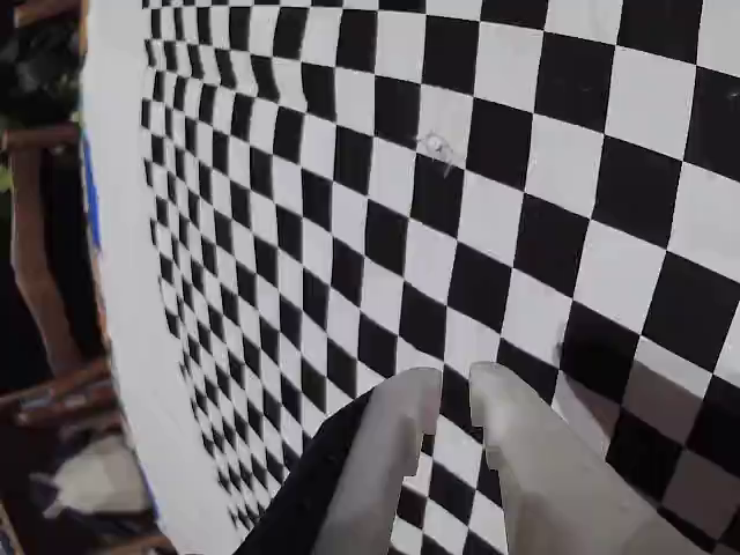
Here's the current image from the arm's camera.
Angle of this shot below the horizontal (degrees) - 35°
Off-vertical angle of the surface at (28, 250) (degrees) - 5°
